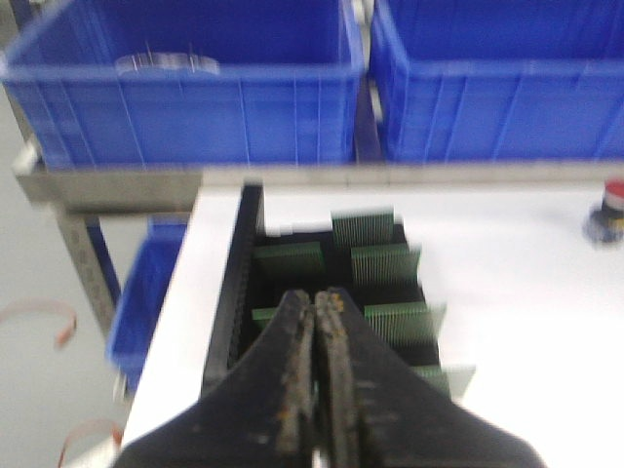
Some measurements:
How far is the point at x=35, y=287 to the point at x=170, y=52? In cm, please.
approx. 102.7 cm
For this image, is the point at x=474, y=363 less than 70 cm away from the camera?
yes
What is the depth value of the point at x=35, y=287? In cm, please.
approx. 149.1 cm
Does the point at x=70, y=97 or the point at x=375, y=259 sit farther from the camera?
the point at x=70, y=97
